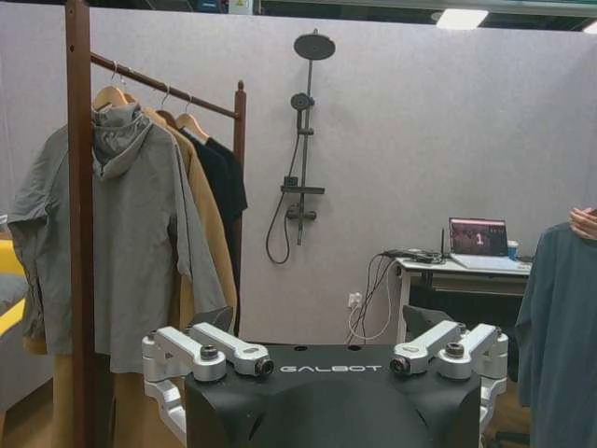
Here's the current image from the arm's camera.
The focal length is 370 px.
Measure the spot at pixel (518, 269) to the spot at pixel (118, 226), straight line. I need it in m. Reply in plain English.
approx 1.94 metres
From the camera, how far is the spot at pixel (518, 269)? I need it in m. Reply in plain English.
That's 1.95 metres.
Which of the spot at pixel (118, 226) and the spot at pixel (255, 189) is the camera farther from? Reply in plain English.
The spot at pixel (255, 189) sits farther back.
How far is the spot at pixel (543, 120) from where the picture was taken? I need it in m. Reply in plain English.
About 2.30 metres.
